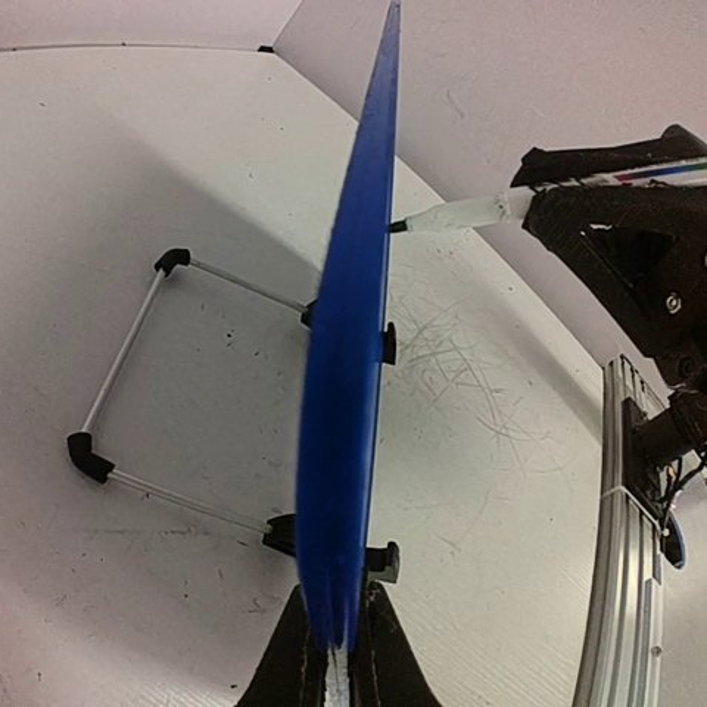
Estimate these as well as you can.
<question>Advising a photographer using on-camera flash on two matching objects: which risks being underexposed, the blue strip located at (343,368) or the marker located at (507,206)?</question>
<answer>The marker</answer>
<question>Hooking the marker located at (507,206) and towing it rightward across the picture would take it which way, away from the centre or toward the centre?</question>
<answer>Away from the centre</answer>
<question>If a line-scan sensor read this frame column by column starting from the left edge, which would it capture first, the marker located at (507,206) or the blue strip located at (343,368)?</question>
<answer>The blue strip</answer>
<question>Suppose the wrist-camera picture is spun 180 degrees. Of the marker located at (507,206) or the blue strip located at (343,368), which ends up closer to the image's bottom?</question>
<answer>The marker</answer>
